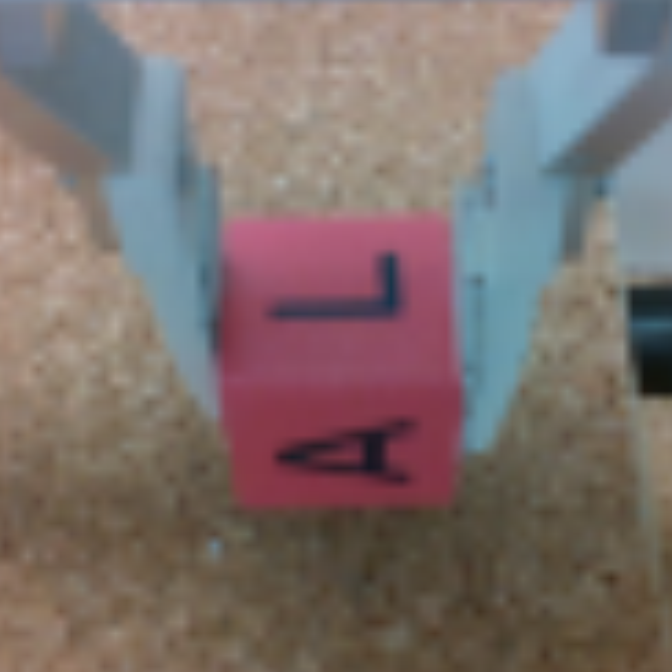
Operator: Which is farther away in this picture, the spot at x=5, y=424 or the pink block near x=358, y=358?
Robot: the spot at x=5, y=424
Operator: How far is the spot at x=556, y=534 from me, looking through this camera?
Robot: around 20.2 centimeters
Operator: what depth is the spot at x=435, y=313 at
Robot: around 17.9 centimeters
